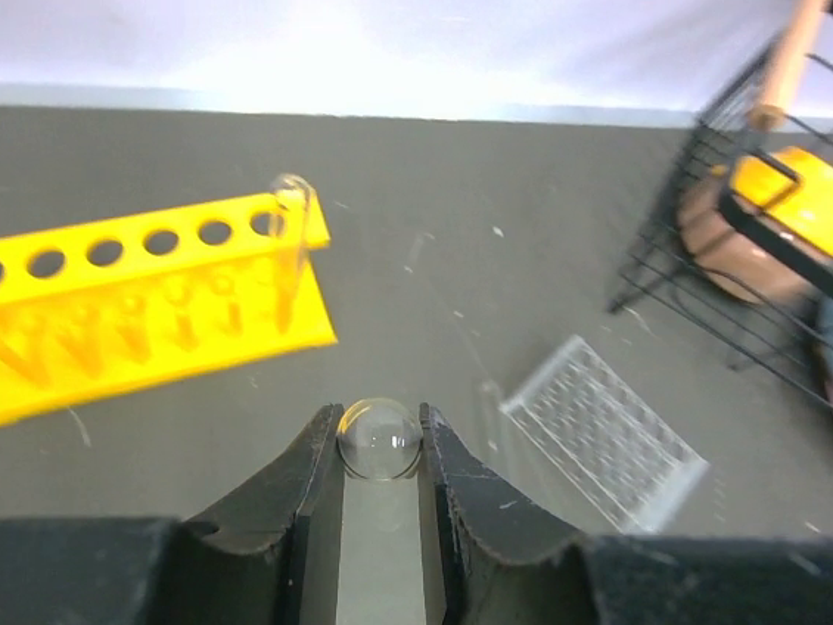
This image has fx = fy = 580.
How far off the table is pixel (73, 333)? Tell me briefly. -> Measured up from the table, pixel (73, 333) is at 0.8 inches.
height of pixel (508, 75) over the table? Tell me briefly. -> Measured up from the table, pixel (508, 75) is at 0.8 inches.
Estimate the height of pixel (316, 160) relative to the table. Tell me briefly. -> Relative to the table, the height of pixel (316, 160) is 0.0 inches.
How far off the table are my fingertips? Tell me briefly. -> The tool tip's height over the table is 10.3 inches.
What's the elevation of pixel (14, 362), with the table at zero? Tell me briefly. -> Relative to the table, the height of pixel (14, 362) is 0.8 inches.
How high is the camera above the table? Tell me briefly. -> The lens's height over the table is 16.0 inches.
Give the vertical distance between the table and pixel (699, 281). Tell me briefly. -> Pixel (699, 281) is 0.0 inches above the table.
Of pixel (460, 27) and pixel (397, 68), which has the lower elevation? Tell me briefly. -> Of pixel (460, 27) and pixel (397, 68), pixel (397, 68) is lower.
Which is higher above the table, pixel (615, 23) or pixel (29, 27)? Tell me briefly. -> Of pixel (615, 23) and pixel (29, 27), pixel (615, 23) is higher.
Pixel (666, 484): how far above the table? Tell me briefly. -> Pixel (666, 484) is 1.3 inches above the table.
